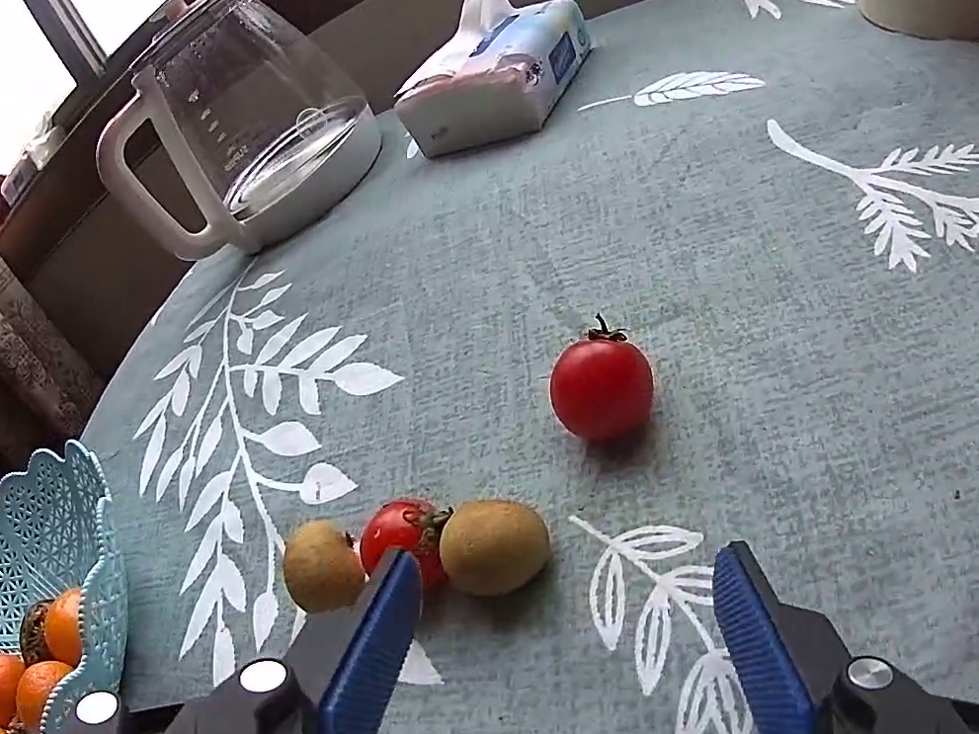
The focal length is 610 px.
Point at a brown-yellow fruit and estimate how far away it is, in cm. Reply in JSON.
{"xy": [492, 542], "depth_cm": 14.7}
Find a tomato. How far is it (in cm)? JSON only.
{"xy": [602, 382], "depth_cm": 16.4}
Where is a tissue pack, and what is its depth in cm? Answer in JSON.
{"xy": [498, 79], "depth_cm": 31.1}
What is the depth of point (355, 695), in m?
0.077
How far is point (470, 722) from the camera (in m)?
0.137
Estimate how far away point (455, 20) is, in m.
0.531
